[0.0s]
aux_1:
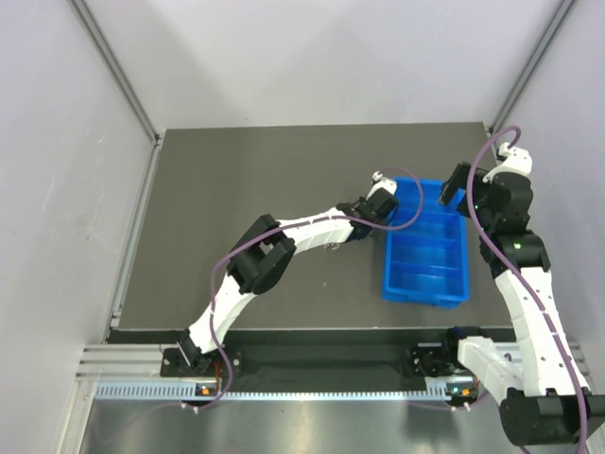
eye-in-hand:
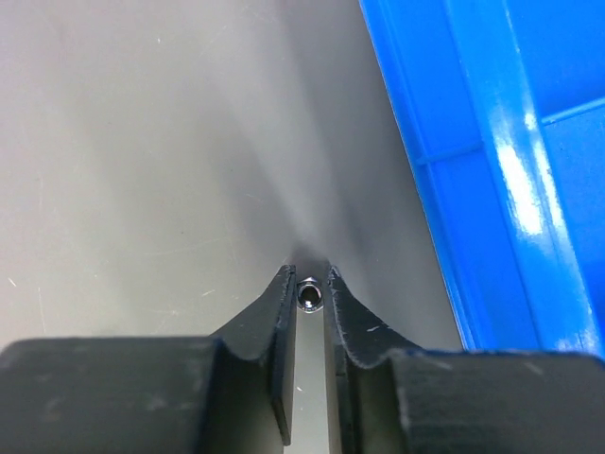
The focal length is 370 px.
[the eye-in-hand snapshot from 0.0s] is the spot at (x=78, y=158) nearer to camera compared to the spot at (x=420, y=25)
no
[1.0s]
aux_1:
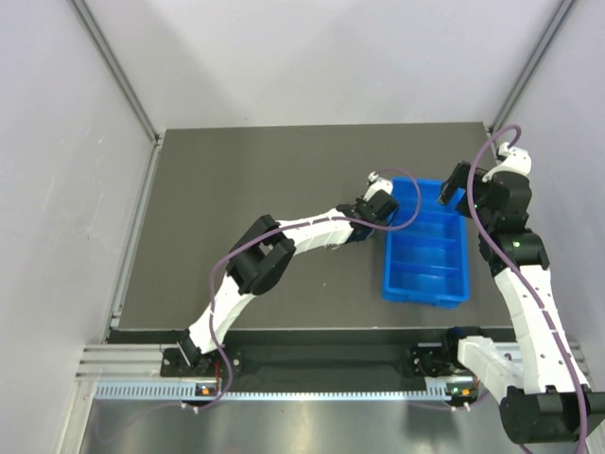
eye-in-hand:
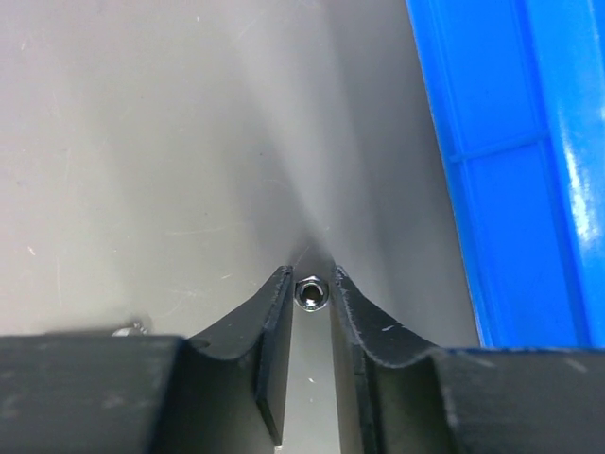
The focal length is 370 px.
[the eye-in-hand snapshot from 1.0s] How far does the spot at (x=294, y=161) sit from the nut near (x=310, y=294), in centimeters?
5.4 centimeters
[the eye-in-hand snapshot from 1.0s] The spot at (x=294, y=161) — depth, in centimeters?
14.8 centimeters
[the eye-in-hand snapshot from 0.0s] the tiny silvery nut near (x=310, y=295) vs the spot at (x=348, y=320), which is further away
the tiny silvery nut near (x=310, y=295)
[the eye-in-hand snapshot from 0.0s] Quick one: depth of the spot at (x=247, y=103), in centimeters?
14.6 centimeters
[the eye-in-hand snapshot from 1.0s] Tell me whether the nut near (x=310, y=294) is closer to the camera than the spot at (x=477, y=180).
no
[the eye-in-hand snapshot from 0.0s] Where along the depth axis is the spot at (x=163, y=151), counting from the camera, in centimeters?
15.0 centimeters
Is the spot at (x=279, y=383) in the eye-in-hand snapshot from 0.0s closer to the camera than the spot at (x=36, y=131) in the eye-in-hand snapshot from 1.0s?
yes
